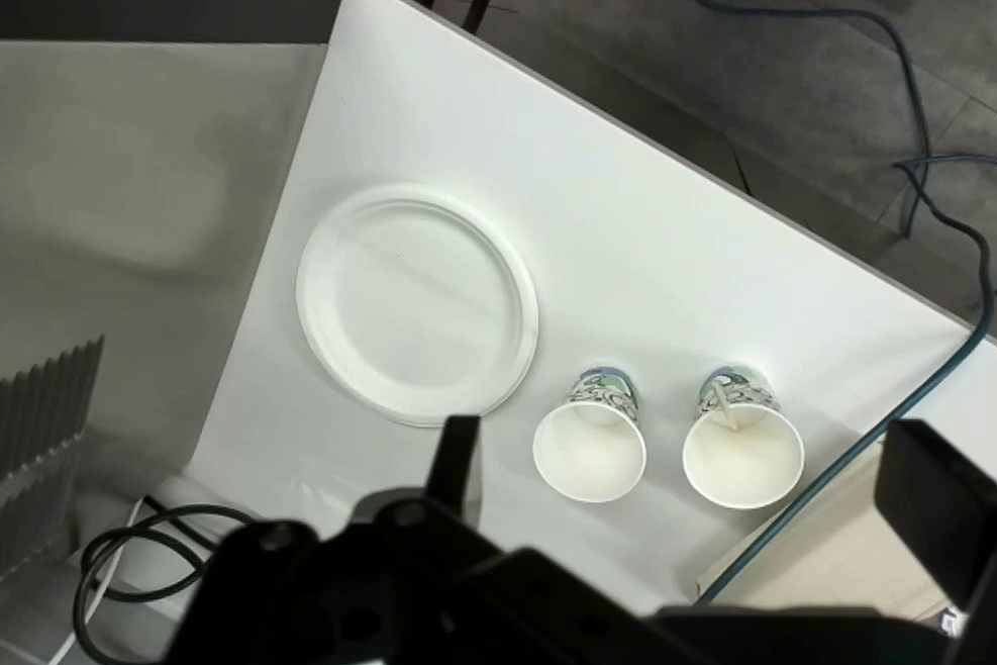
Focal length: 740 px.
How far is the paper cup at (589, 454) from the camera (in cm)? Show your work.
Physical span: about 10.4 cm
Opposite edges: (577, 380), (598, 502)
Span in the image = sqrt((598 - 577)^2 + (502 - 380)^2) = 124 px
Depth = focal length * physical span / span in the image = 740 * 10.4 / 124 = 62.1 cm
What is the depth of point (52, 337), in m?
0.449
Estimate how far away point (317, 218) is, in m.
0.638
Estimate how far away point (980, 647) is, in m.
0.079
